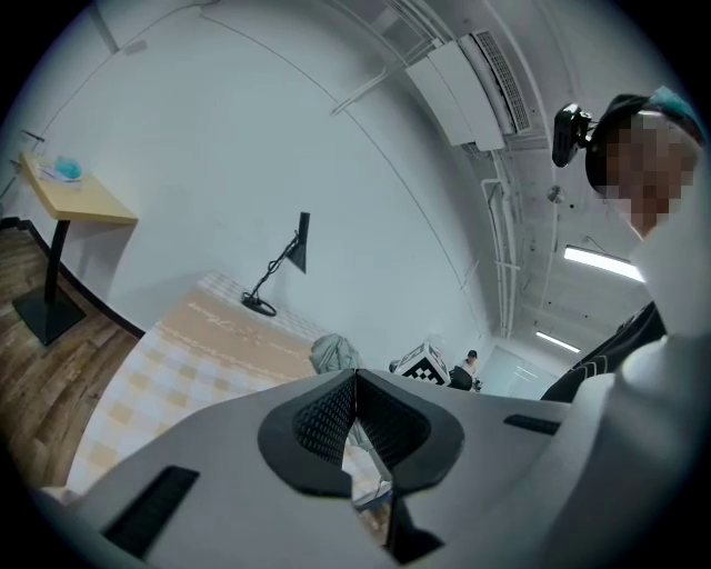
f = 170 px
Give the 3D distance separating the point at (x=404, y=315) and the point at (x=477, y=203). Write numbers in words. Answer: One hundred ninety-four centimetres
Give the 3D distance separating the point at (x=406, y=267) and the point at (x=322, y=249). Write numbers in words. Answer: Eighty-four centimetres
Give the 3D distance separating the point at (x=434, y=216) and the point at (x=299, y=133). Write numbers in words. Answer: One hundred forty-four centimetres
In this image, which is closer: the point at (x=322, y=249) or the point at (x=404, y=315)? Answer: The point at (x=322, y=249)
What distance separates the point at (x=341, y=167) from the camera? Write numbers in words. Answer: One hundred three centimetres
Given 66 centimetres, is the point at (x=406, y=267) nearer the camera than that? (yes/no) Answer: No
